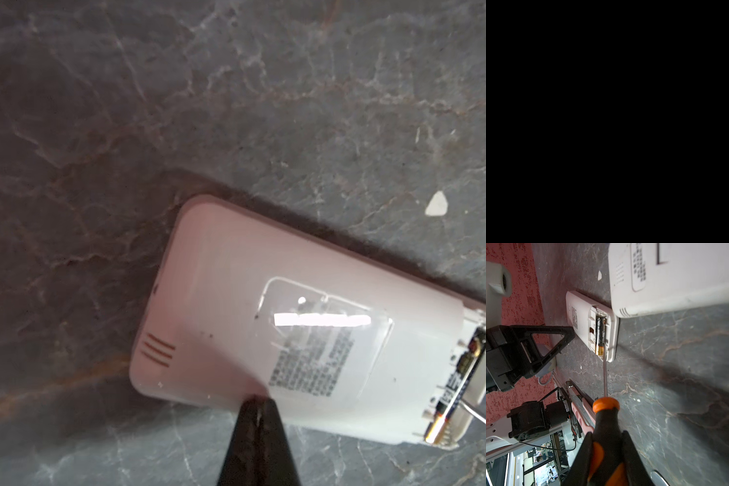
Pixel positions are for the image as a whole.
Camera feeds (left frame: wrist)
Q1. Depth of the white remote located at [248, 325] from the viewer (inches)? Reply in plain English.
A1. I'd say 3.5 inches.

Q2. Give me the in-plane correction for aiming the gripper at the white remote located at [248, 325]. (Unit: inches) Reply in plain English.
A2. You'd go 0.1 inches left and 1.0 inches up.

